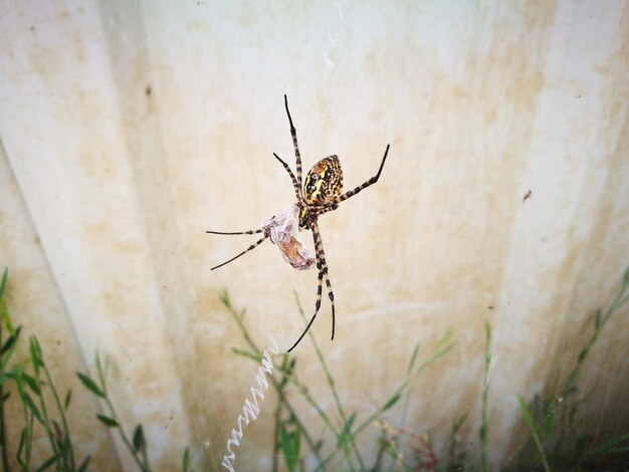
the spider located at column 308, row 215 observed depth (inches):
5.5
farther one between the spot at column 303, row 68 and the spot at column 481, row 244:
spot at column 481, row 244
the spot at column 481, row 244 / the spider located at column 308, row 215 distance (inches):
2.2
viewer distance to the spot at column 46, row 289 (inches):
5.6
